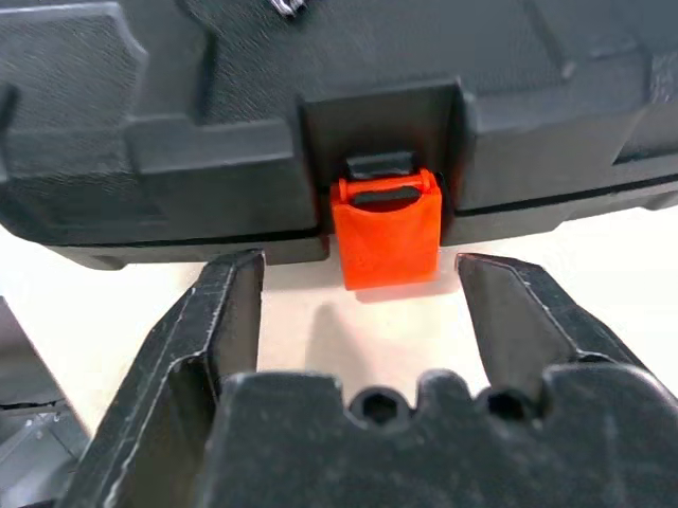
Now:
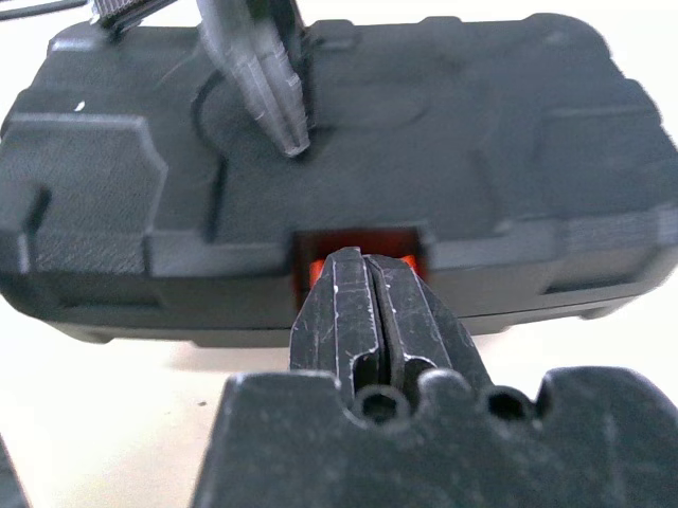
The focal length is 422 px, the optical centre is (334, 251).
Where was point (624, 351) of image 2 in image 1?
out of view
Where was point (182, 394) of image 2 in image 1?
hidden
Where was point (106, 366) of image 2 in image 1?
[123, 297]
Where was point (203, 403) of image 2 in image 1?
hidden
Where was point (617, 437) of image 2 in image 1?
on the gripper
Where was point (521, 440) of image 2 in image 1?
on the gripper
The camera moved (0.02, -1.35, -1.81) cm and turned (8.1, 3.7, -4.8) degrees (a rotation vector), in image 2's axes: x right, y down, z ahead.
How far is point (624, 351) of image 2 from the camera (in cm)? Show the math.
Match in image 1: out of view, so can't triangulate
Estimated depth ≈ 15.2 cm
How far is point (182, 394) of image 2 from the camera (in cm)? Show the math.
Match in image 1: hidden, so can't triangulate
Estimated depth ≈ 15.1 cm
